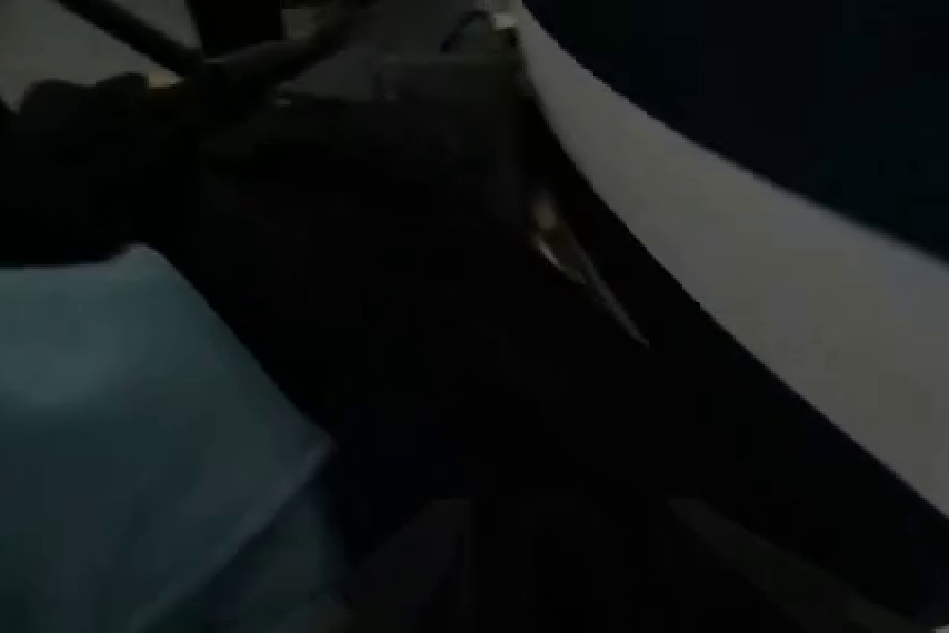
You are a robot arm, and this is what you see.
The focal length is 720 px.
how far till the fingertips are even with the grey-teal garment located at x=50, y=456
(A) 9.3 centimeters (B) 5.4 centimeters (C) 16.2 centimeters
B
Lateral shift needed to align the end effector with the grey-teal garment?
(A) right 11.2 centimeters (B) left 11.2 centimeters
B
